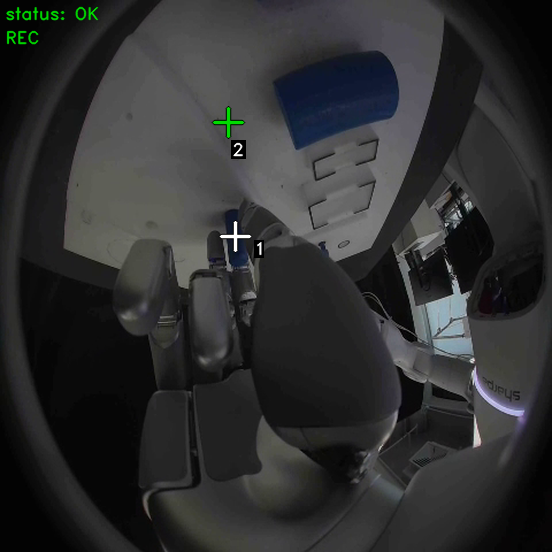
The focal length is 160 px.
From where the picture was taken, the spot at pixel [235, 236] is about 123mm away.
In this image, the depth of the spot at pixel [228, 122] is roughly 74mm.
